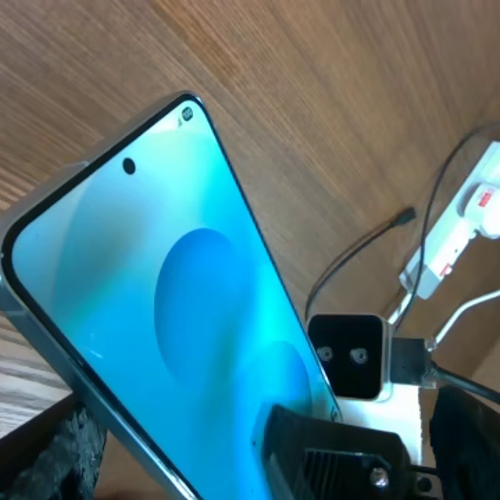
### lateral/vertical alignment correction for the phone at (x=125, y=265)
1.1 in left, 1.2 in up

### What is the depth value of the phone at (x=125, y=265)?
3.4 in

